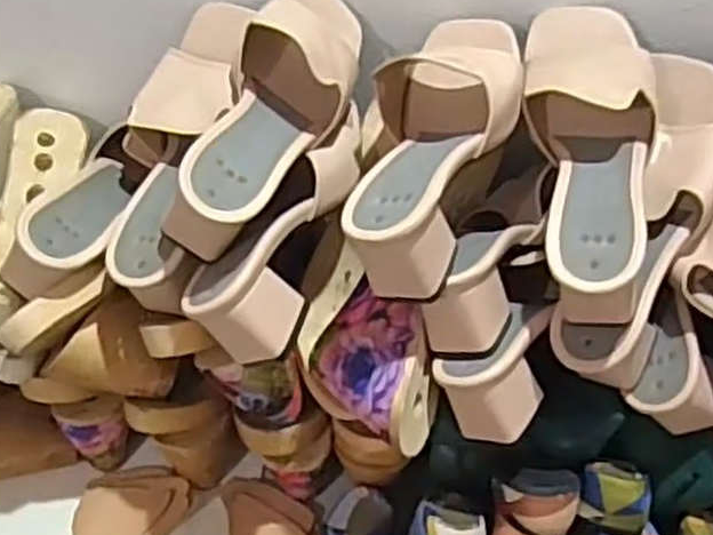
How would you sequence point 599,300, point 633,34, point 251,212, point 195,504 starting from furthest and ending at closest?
1. point 195,504
2. point 633,34
3. point 599,300
4. point 251,212

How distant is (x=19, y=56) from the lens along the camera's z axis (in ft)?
2.419

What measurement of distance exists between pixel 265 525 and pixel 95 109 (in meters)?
0.378

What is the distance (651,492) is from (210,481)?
0.339m

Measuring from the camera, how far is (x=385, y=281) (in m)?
0.544

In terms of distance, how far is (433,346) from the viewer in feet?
1.969

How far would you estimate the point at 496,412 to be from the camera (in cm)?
58.5

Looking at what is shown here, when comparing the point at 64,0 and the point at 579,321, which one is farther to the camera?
the point at 64,0

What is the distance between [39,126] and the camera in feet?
2.422

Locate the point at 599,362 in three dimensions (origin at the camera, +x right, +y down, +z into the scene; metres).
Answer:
(0.156, 0.062, 0.592)

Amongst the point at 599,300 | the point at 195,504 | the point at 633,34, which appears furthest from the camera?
the point at 195,504

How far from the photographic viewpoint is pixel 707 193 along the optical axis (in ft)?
1.973

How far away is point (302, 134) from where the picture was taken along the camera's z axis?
0.604 metres

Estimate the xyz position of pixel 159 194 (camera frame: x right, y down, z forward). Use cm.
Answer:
(-13.6, -5.0, 61.1)

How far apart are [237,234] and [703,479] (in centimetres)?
37.2

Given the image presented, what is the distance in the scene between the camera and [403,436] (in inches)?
22.80

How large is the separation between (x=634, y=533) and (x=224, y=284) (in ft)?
1.093

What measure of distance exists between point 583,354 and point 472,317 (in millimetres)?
82

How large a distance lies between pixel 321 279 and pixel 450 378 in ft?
0.459

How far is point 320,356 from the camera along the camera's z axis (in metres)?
0.622

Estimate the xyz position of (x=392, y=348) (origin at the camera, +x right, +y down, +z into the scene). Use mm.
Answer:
(23, 53, 593)

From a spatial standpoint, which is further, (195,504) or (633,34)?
(195,504)

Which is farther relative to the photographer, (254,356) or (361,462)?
(361,462)
